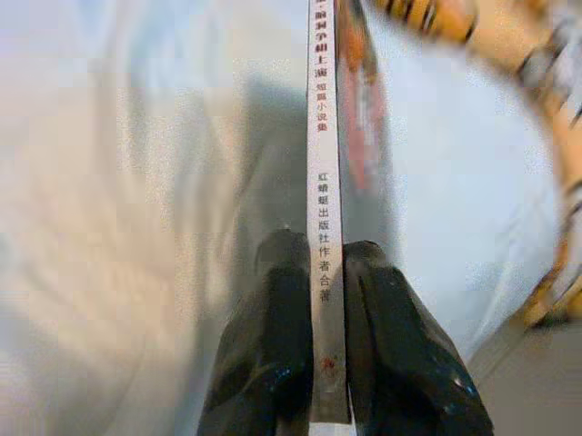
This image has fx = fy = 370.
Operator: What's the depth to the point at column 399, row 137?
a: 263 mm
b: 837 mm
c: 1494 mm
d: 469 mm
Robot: a
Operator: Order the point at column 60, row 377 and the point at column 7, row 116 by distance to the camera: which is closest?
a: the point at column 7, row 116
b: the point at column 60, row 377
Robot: b
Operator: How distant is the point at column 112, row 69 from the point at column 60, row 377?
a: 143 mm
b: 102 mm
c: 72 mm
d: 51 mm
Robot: a
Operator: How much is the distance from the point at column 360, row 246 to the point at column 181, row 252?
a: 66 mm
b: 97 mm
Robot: b
